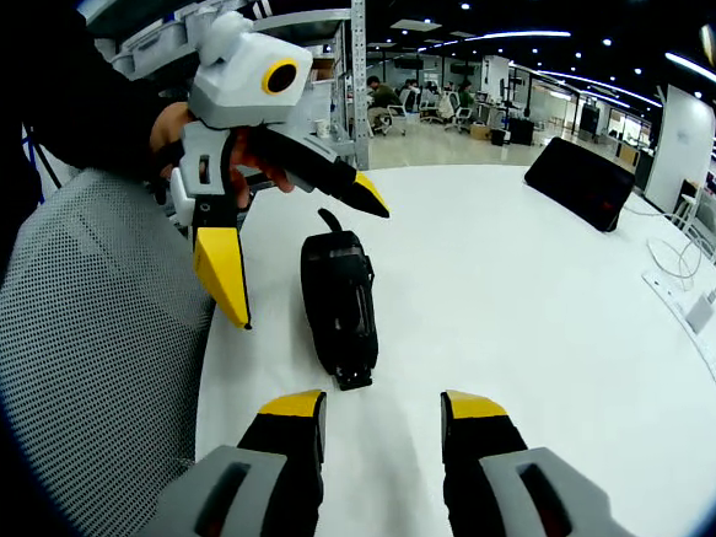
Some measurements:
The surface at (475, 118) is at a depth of 393 cm.
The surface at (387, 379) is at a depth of 18 cm.
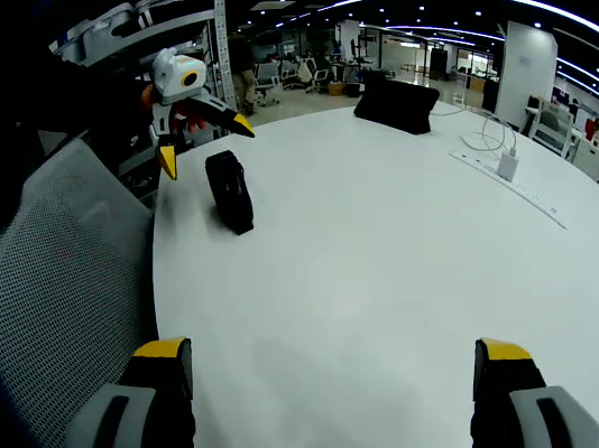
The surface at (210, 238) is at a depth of 30 cm.
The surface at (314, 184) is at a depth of 37 cm.
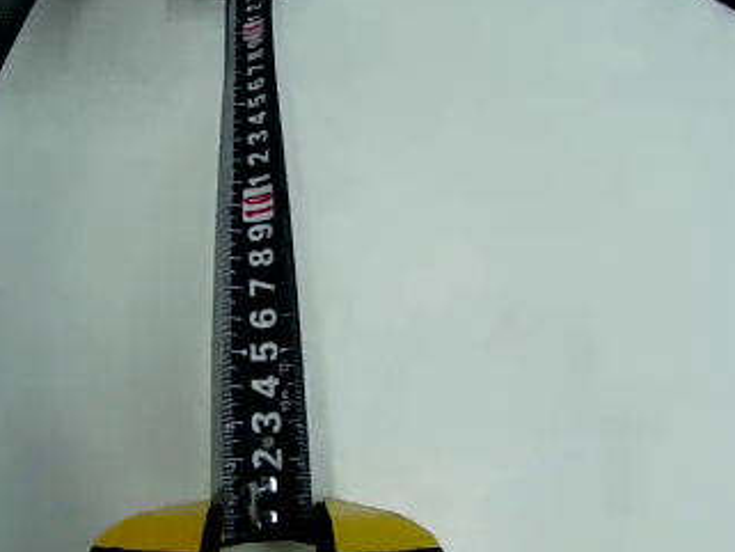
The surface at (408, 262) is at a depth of 16 cm.
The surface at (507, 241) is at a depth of 17 cm.
